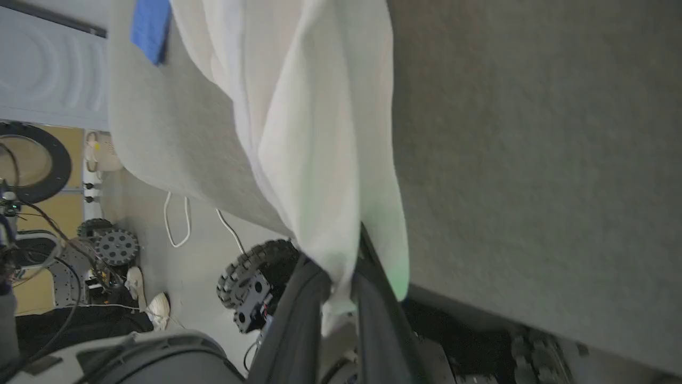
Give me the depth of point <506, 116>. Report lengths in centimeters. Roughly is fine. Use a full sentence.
From the viewpoint of this photo, point <506, 116> is 11 centimeters away.
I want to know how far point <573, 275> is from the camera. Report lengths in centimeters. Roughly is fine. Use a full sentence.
In camera coordinates, point <573, 275> has a depth of 10 centimeters.
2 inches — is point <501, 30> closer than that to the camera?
nope
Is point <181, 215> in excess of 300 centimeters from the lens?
nope
